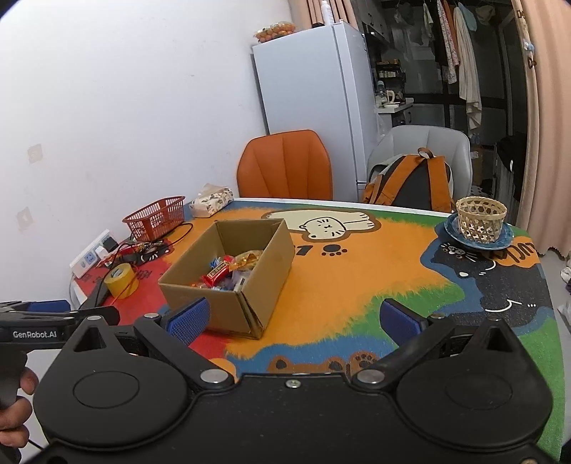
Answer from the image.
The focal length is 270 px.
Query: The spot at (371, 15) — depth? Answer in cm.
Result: 174.7 cm
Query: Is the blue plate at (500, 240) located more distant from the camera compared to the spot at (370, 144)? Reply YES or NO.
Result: NO
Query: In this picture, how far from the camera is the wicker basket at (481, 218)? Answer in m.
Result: 0.406 m
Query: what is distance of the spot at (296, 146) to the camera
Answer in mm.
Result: 1293 mm
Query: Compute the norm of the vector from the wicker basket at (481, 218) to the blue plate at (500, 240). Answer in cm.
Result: 7.6 cm
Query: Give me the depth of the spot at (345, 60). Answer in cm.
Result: 104.2 cm
